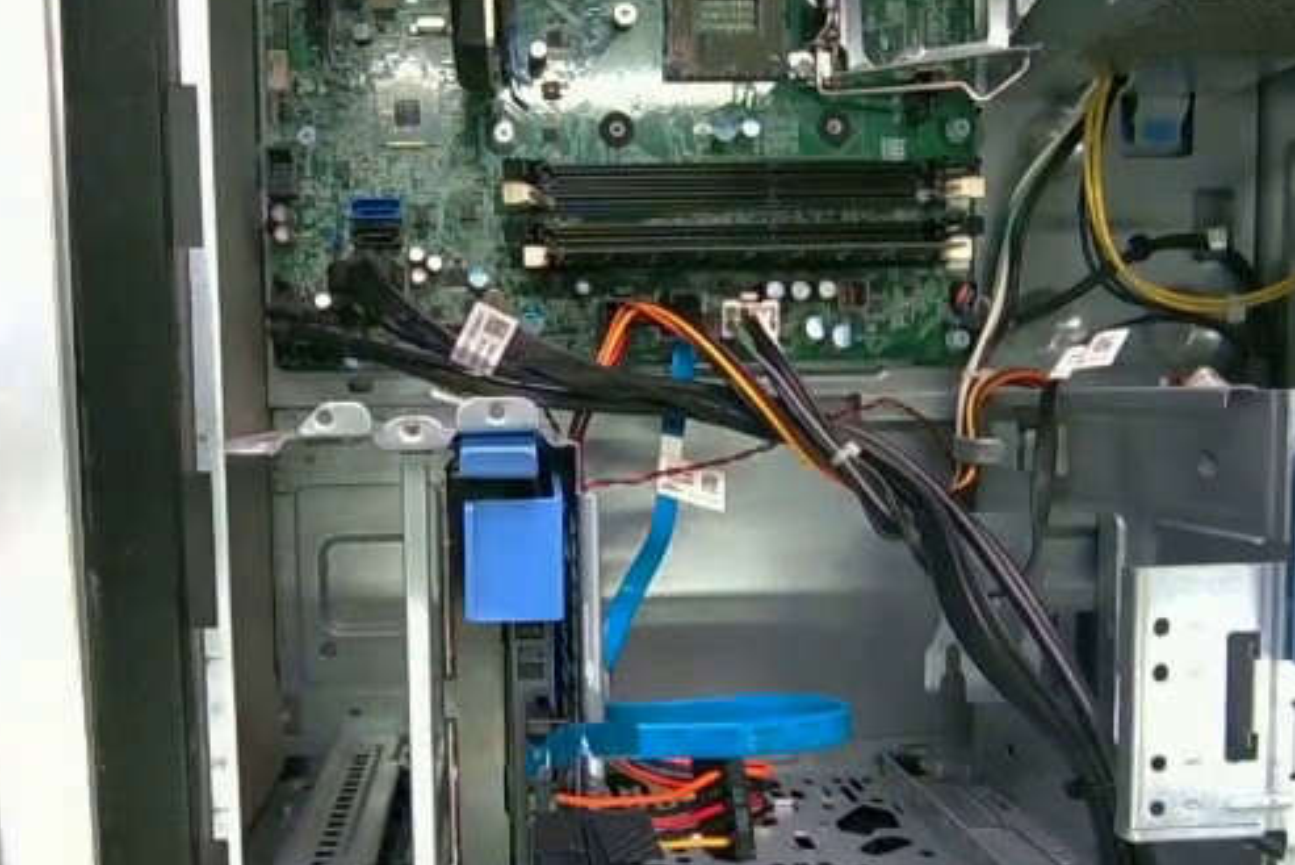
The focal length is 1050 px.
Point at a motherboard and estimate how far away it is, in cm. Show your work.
Pixel: (552, 95)
Opposite edges: (266, 92), (970, 92)
Span in pixels = 970 − 266 = 704 px
Actual span ≈ 24.0 cm
Depth = focal length × actual span / span in pixels = 1050 × 24.0 / 704 = 35.8 cm
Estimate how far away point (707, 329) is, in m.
0.317
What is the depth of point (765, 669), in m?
0.386
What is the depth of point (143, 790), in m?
0.206
